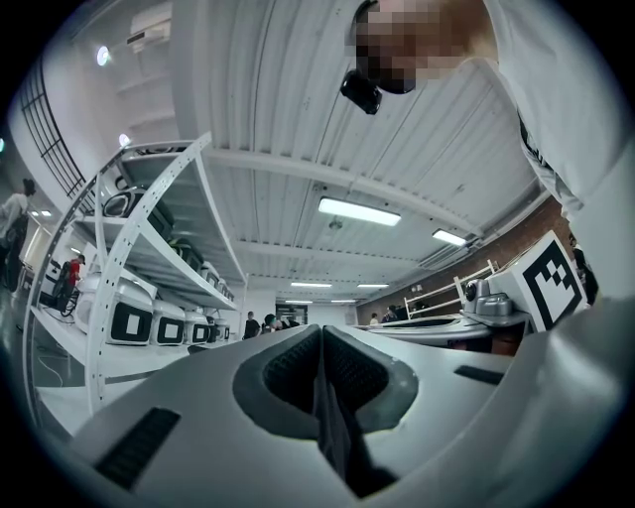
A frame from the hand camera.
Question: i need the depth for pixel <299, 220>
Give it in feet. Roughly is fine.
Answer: 8

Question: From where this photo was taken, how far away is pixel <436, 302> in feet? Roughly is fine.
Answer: 12

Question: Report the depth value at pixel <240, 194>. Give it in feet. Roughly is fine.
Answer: 6

